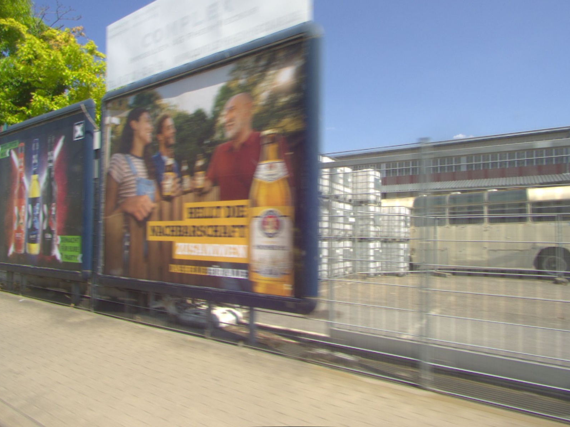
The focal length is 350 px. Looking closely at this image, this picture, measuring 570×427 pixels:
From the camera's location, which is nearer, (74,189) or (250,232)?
(250,232)

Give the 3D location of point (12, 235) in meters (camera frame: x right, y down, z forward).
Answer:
(-5.47, 0.43, 7.13)

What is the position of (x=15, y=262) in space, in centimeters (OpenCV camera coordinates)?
(-527, 93, 693)

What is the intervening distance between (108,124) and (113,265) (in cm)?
209

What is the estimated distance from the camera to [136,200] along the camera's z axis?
16.3 ft

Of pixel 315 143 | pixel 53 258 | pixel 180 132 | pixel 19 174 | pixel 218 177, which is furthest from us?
pixel 19 174

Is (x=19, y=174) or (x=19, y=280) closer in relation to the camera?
(x=19, y=174)

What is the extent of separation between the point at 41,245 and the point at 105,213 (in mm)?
2113

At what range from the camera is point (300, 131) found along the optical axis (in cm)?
353

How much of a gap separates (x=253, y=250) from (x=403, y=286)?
20.3 feet

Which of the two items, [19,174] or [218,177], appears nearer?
[218,177]

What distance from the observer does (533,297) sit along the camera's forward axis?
7.52 metres

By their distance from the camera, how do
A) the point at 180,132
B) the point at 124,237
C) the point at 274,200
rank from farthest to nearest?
the point at 124,237
the point at 180,132
the point at 274,200

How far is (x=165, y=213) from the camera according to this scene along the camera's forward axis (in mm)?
4630

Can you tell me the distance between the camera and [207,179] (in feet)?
13.9

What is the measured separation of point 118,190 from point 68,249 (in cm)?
164

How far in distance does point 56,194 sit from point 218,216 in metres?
3.81

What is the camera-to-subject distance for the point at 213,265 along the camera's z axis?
4.10 meters

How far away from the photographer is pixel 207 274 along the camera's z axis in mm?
4185

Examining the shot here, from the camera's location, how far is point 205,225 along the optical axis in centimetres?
425

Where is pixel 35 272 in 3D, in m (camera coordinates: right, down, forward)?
(-4.57, 1.05, 6.47)

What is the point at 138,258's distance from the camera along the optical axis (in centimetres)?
488

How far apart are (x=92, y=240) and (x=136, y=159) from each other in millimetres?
1582
